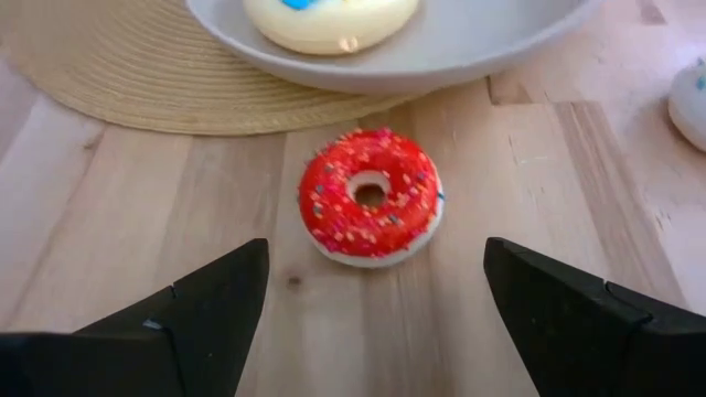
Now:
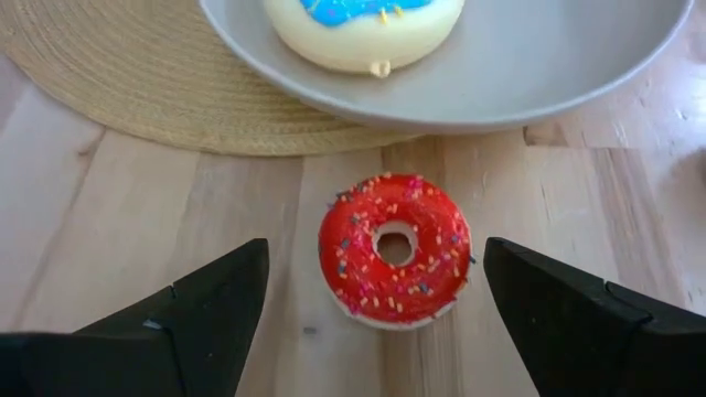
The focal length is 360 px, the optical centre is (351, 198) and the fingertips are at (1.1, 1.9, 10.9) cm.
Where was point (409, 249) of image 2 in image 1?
[383, 195]
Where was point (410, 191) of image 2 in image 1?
[380, 141]
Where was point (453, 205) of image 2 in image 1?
[420, 150]
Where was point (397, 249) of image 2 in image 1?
[374, 200]
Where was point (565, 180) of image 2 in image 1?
[531, 131]
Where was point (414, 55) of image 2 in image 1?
[381, 33]
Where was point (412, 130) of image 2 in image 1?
[382, 92]
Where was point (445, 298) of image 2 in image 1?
[416, 230]
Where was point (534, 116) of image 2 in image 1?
[494, 57]
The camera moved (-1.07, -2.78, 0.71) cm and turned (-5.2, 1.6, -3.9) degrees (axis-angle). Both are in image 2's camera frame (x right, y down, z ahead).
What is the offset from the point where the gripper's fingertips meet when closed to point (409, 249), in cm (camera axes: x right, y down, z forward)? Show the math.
In image 1: (383, 195)
Lens distortion: small
Corrected for the turn = (383, 195) rotated by (5.2, -1.6, 3.9) degrees = (374, 164)
Parallax in y = 164 − 249 = -85 px
Pixels from centre = 164 − 198 = -34 px
Depth = (focal length × move down − pixels from centre × move ahead) ÷ parallax = (360 × (-2.78) − (-34) × 0.71) ÷ (-85) = (-1000.8 − (-24.14)) ÷ (-85) = -976.66 ÷ (-85) = 11.5 cm
Right of the camera = (x − centre x) × depth ÷ focal length = (409 − 351) × 11.5 ÷ 360 = 1.9 cm
Down from the camera = (y − centre y) × depth ÷ focal length = (249 − 198) × 11.5 ÷ 360 = 1.6 cm
Offset = (right, down, depth) − fingertips = (1.9, 1.6, 11.5) − (1.1, 1.9, 10.9) = (0.8, -0.3, 0.6) cm
Between the fingers? maybe
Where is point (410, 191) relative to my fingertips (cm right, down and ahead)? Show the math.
In image 1: (380, 141)
Lens distortion: small
Corrected for the turn = (380, 141) rotated by (5.2, -1.6, 3.9) degrees = (375, 109)
Parallax in y = 109 − 191 = -82 px
Pixels from centre = 109 − 198 = -89 px
Depth = (focal length × move down − pixels from centre × move ahead) ÷ parallax = (360 × (-2.78) − (-89) × 0.71) ÷ (-82) = (-1000.8 − (-63.19)) ÷ (-82) = -937.61 ÷ (-82) = 11.4 cm
Right of the camera = (x − centre x) × depth ÷ focal length = (410 − 351) × 11.4 ÷ 360 = 1.9 cm
Down from the camera = (y − centre y) × depth ÷ focal length = (191 − 198) × 11.4 ÷ 360 = -0.2 cm
Offset = (right, down, depth) − fingertips = (1.9, -0.2, 11.4) − (1.1, 1.9, 10.9) = (0.8, -2.1, 0.5) cm
Between the fingers? maybe
